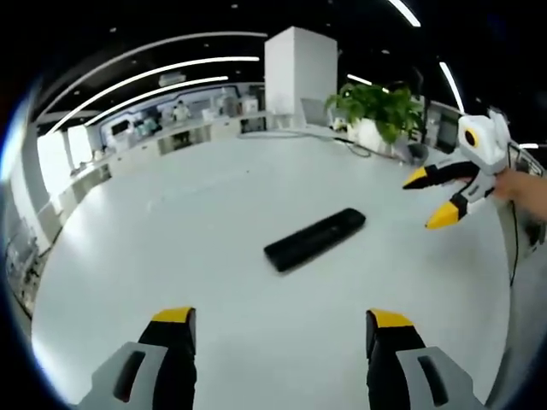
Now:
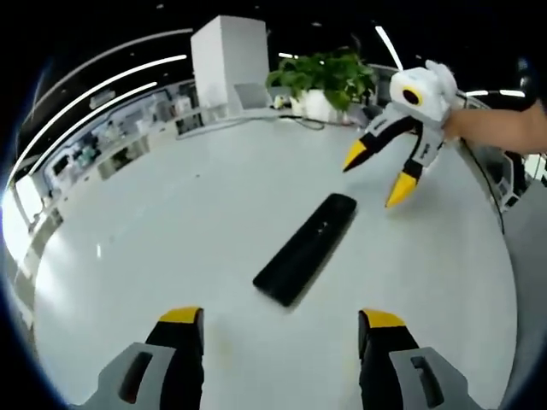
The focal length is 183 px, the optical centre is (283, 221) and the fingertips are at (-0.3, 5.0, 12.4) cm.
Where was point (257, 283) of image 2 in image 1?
[267, 250]
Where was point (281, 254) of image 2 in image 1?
[296, 236]
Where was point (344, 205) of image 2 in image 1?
[357, 219]
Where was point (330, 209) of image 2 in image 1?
[343, 219]
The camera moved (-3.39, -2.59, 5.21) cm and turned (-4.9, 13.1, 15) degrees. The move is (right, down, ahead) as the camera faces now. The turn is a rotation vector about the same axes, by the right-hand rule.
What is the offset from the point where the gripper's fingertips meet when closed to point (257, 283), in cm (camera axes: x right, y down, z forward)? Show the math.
In image 1: (267, 250)
Lens distortion: small
Without the rotation = (267, 250) rotated by (4.9, -13.1, -15) degrees = (231, 244)
Disparity in y = 244 - 283 = -39 px
Pixels from centre = 244 - 221 = 23 px
Depth = (focal length * move down - pixels from centre * move ahead) / disparity = (183 * (-2.59) - 23 * 5.21) / (-39) = (-473.97 - 119.83) / (-39) = -593.8 / (-39) = 15.2 cm
Right of the camera ≈ -2.2 cm
Down from the camera ≈ 5.4 cm
Offset = (right, down, depth) - fingertips = (-2.2, 5.4, 15.2) - (-0.3, 5.0, 12.4) = (-1.9, 0.4, 2.8) cm
Between the fingers? no
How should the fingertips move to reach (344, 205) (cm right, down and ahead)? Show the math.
In image 1: (357, 219)
Lens distortion: small
Without the rotation = (357, 219) rotated by (4.9, -13.1, -15) degrees = (308, 191)
Disparity in x = 308 - 344 = -36 px
Pixels from centre = 308 - 283 = 25 px
Depth = (focal length * move right - pixels from centre * move ahead) / disparity = (183 * (-3.39) - 25 * 5.21) / (-36) = (-620.37 - 130.25) / (-36) = -750.62 / (-36) = 20.9 cm
Right of the camera ≈ 7.3 cm
Down from the camera ≈ -1.9 cm
Offset = (right, down, depth) - fingertips = (7.3, -1.9, 20.9) - (-0.3, 5.0, 12.4) = (7.6, -6.9, 8.5) cm
Between the fingers? no
